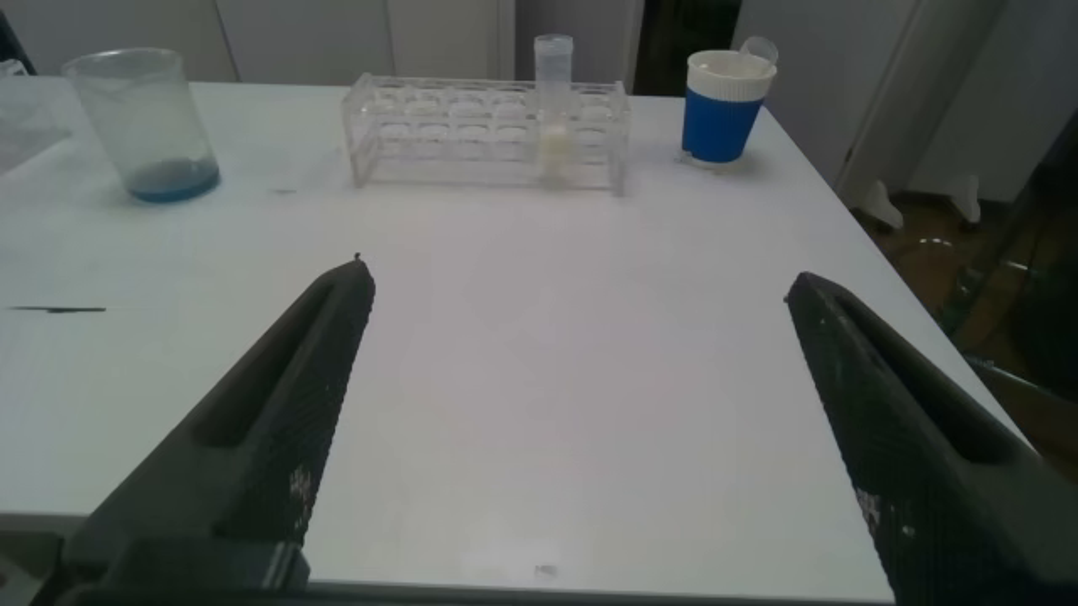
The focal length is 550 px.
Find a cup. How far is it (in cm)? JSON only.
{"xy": [128, 81], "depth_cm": 39.3}
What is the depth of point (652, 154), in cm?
54.9
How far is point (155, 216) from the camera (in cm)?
44.1
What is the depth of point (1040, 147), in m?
1.693
